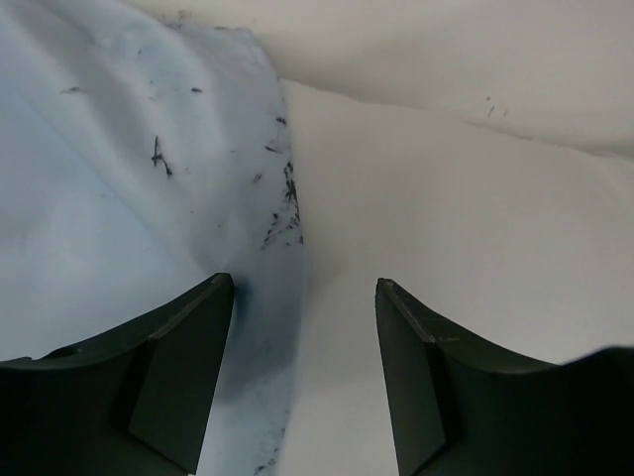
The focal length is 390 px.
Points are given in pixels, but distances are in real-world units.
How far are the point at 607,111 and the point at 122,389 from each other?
45.1 centimetres

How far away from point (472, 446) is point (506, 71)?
1.189 ft

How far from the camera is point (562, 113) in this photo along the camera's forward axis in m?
0.357

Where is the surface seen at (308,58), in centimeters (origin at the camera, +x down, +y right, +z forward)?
(-14.9, -0.7, 31.5)

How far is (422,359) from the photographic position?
0.082 meters

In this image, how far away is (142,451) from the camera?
7.7 cm

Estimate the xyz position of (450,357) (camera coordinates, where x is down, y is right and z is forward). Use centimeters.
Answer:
(2.1, 2.4, 7.1)

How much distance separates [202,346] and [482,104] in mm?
331

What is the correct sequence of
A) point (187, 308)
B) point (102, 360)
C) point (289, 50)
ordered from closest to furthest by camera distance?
point (102, 360), point (187, 308), point (289, 50)

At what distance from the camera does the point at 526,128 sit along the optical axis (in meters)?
0.355

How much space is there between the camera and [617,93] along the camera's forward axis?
360mm

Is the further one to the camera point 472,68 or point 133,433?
point 472,68

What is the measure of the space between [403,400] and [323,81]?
28.1 cm

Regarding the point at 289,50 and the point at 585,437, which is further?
the point at 289,50

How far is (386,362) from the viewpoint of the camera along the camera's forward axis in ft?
0.403

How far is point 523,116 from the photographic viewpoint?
13.87 inches

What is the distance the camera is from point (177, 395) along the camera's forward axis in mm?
94

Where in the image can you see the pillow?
(456, 219)
